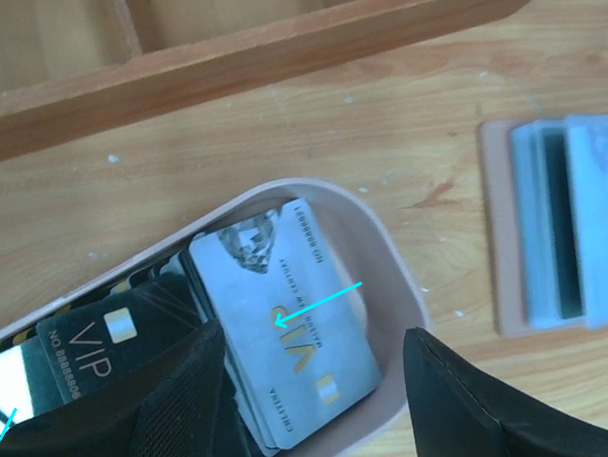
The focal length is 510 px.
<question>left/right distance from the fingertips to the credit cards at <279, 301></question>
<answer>left by 1.4 cm</answer>
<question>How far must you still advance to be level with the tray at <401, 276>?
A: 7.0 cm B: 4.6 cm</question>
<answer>B</answer>
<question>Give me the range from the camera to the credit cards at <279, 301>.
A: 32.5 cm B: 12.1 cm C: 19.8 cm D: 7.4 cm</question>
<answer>C</answer>
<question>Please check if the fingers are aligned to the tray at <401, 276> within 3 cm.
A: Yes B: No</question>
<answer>B</answer>
